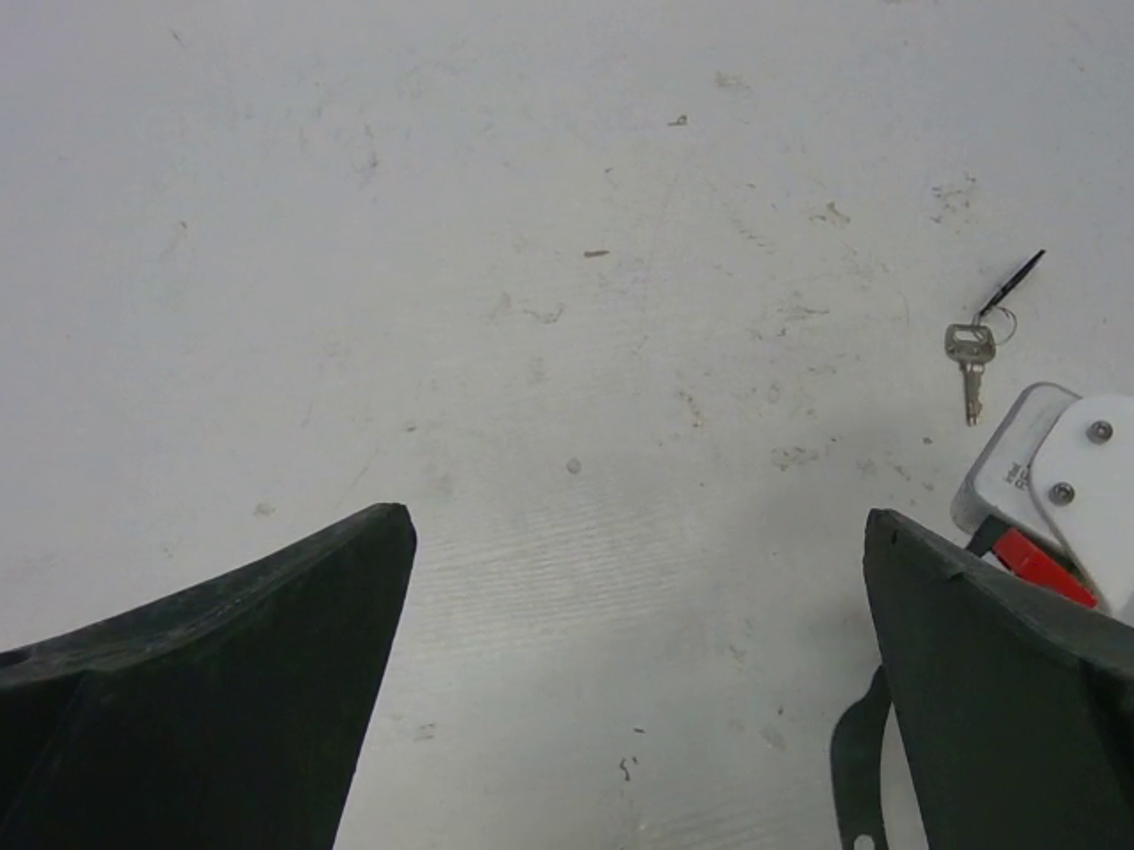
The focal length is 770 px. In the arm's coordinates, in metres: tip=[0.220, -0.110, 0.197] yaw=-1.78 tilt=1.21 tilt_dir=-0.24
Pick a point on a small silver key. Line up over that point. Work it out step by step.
Small silver key: at (966, 340)
Where the gripper would land: (621, 614)
Error right in the picture ~ 0.169 m
Error up in the picture ~ 0.135 m
Picture right, in the arm's axes = (cos(yaw), sin(yaw)) = (cos(-1.78), sin(-1.78)) = (-0.208, -0.978)
Picture up, in the arm's axes = (-sin(yaw), cos(yaw)) = (0.978, -0.208)
Move = error right * picture right + error up * picture up = 0.169 * (-0.208, -0.978) + 0.135 * (0.978, -0.208) = (0.097, -0.193) m
Target = tip + move = (0.220, -0.110) + (0.097, -0.193) = (0.317, -0.303) m
Distance to move = sqrt(0.097**2 + (-0.193)**2) = 0.216 m
Lined up before moving (within 0.02 m)? 0.216 >= 0.02, so no
